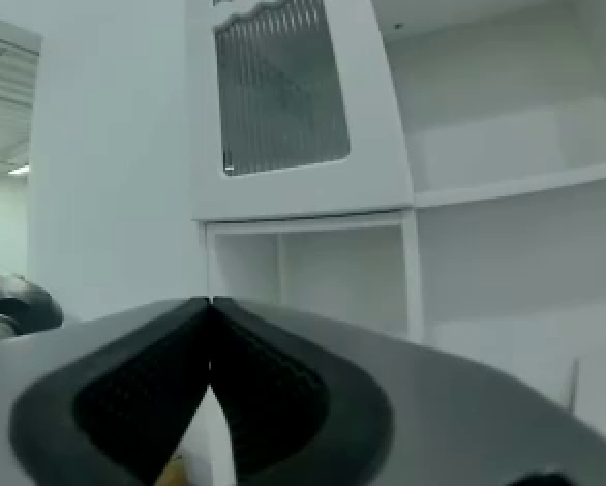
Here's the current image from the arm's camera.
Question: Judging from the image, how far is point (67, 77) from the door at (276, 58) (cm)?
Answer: 122.1 centimetres

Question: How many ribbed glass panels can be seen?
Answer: Just one.

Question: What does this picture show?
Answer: A dark gripper with its two fingers together is in front of a white cabinet that has a ribbed glass panel and some empty open shelves.

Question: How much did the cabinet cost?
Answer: The photo doesn't show what the cabinet cost, so I can't tell.

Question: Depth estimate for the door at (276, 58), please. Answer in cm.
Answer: 36.6 centimetres

